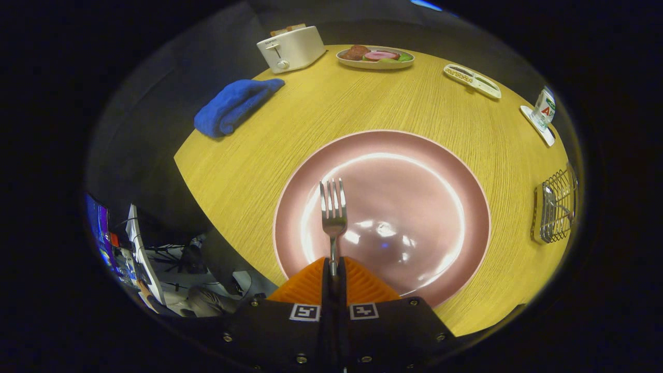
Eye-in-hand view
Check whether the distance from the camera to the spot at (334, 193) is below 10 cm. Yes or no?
No.

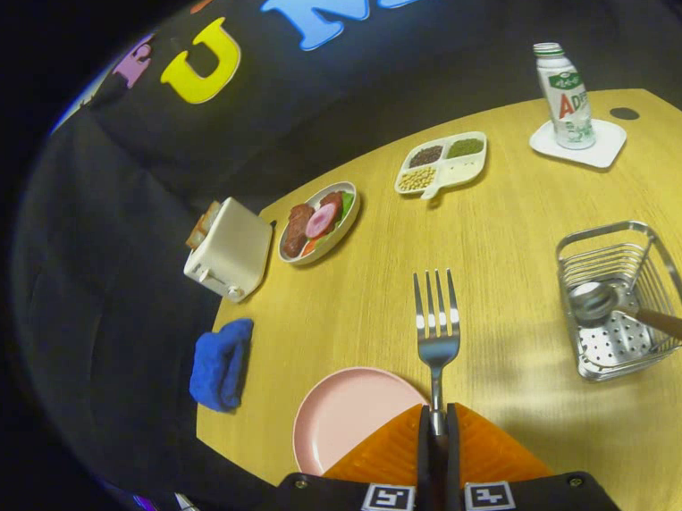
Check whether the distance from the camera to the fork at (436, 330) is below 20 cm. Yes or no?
Yes.

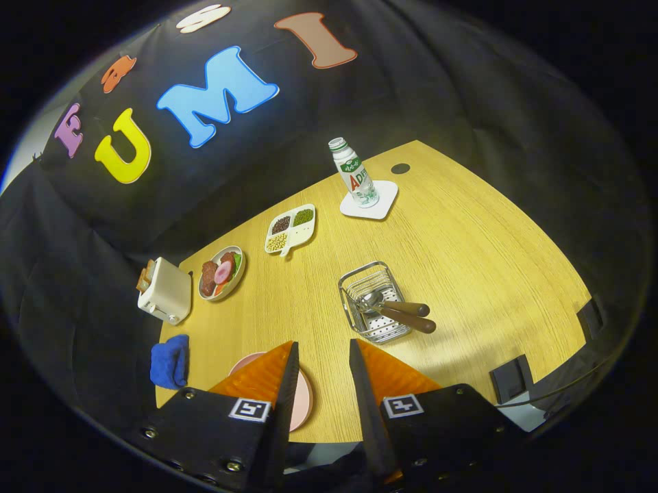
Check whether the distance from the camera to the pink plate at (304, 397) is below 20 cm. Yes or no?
No.

